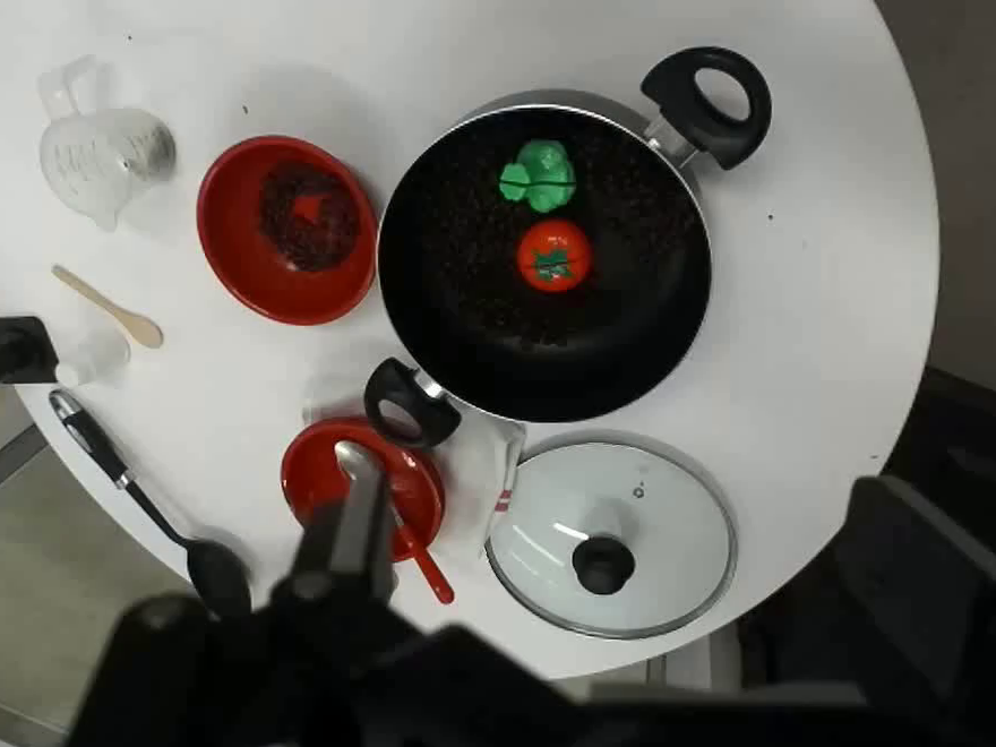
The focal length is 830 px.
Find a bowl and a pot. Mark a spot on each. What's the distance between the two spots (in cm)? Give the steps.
Bowl: pixel (233, 243), depth ~ 72.5 cm
Pot: pixel (550, 361), depth ~ 70.6 cm
Gap in the image plane ~ 29.3 cm
Depth gap = 72.5 - 70.6 = 1.9 cm
Total distance = sqrt(gap in the image plane**2 + depth gap**2) = sqrt(29.3**2 + 1.9**2) = 29.4 cm
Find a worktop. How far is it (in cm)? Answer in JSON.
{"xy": [798, 372], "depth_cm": 67.0}
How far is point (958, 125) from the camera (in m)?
1.133
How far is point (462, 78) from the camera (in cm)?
64.7
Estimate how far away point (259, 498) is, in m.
0.929
